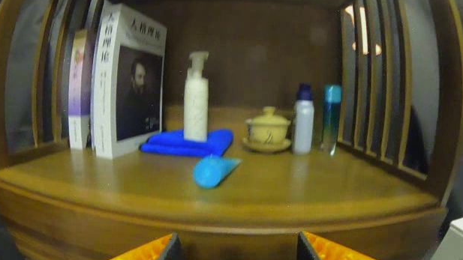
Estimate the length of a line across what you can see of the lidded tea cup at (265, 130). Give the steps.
Real size ≈ 7.0 cm
Endpoints: (247, 130), (288, 130)
Size in pixels = 288 - 247 = 41 px
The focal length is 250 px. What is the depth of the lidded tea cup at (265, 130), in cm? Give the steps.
Depth = focal length × real size / size in pixels = 250 × 7.0 / 41 = 42.7 cm
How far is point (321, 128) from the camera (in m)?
0.46
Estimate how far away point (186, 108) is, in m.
0.42
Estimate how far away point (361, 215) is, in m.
0.19
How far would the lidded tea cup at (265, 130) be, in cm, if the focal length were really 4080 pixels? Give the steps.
Depth = focal length × real size / size in pixels = 4080 × 7.0 / 41 = 696.6 cm
